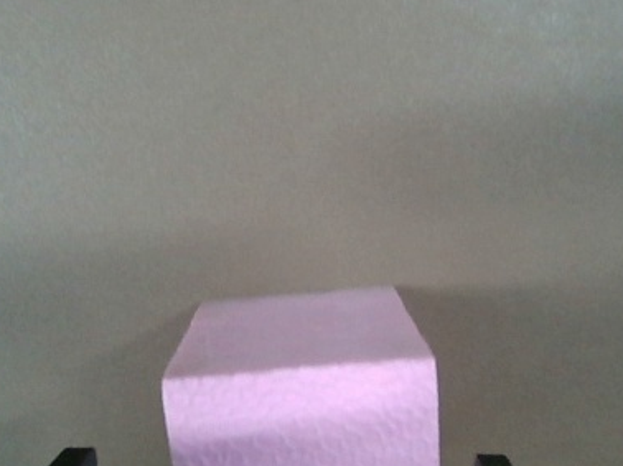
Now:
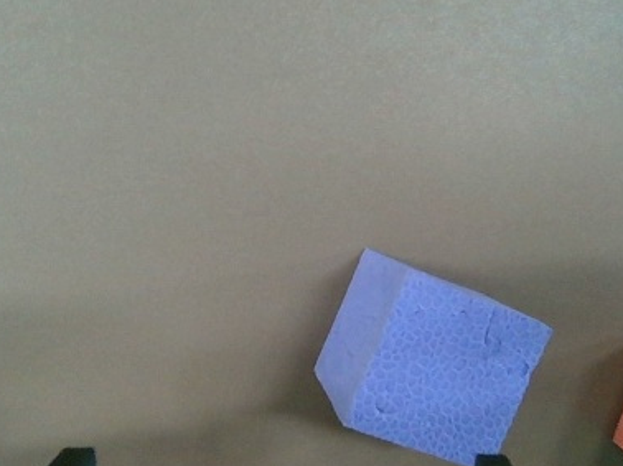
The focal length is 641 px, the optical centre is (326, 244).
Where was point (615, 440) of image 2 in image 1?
out of view
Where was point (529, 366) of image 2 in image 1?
out of view
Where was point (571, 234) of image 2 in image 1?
out of view
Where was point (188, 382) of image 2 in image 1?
out of view
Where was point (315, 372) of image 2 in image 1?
out of view
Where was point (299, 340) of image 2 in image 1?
out of view
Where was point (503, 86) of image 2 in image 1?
out of view
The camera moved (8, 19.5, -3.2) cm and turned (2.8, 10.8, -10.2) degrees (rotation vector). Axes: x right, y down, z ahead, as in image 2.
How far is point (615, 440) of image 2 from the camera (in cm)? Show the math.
In image 1: out of view, so can't triangulate
Estimated depth ≈ 30.8 cm
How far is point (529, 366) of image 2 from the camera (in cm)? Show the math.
In image 1: out of view, so can't triangulate
Estimated depth ≈ 22.9 cm
